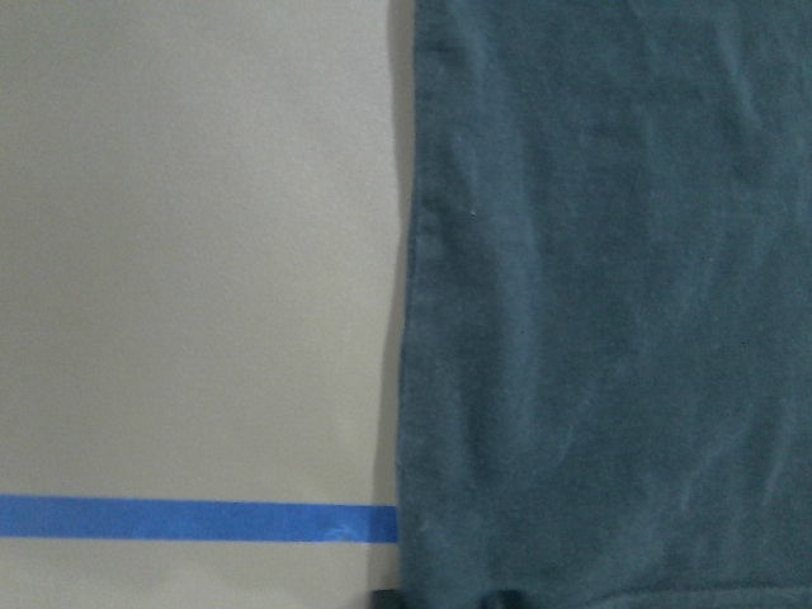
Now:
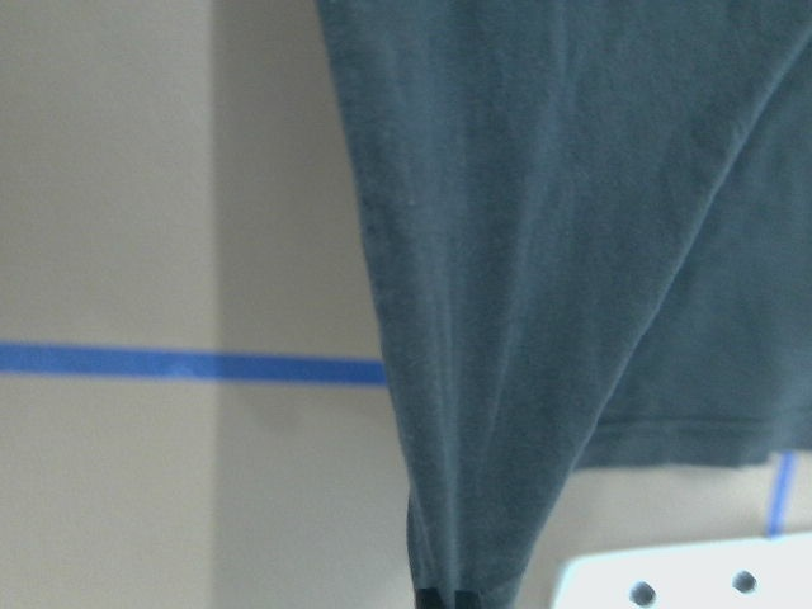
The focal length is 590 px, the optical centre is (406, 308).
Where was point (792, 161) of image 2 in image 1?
out of view
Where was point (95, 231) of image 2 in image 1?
[241, 345]
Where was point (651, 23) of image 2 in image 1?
out of view
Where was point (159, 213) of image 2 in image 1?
[317, 321]
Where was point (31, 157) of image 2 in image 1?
[169, 257]
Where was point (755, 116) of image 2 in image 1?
out of view
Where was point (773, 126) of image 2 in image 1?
out of view
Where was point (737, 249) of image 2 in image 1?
out of view
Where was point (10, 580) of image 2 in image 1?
out of view
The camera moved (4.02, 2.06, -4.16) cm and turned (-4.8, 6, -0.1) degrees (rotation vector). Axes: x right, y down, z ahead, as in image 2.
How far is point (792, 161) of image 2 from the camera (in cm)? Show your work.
In image 1: out of view, so can't triangulate
Estimated depth ≈ 25.2 cm
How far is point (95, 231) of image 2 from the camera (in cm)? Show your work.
In image 1: (241, 345)
Lens distortion: small
With the camera's turn undone = (241, 345) rotated by (4.8, -6, 0.1) degrees = (172, 296)
Shift in x = 172 - 95 = 77 px
Pixels from centre = 172 - 406 = -234 px
Depth = (focal length * move right - pixels from centre * move ahead) / shift = (590 * 4.02 - (-234) * (-4.16)) / 77 = (2371.8 - 973.44) / 77 = 1398.36 / 77 = 18.2 cm
